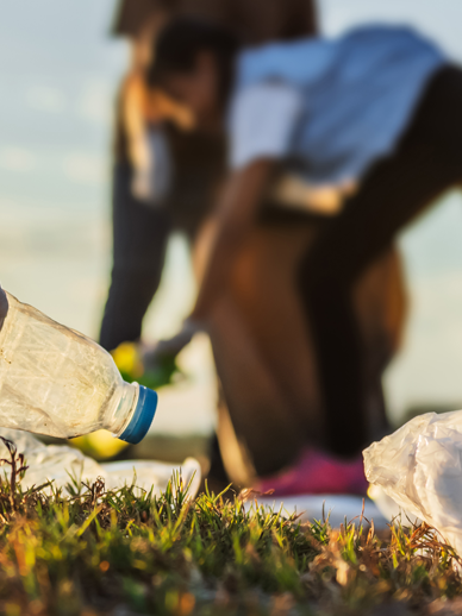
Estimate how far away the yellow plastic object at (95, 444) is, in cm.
324.2
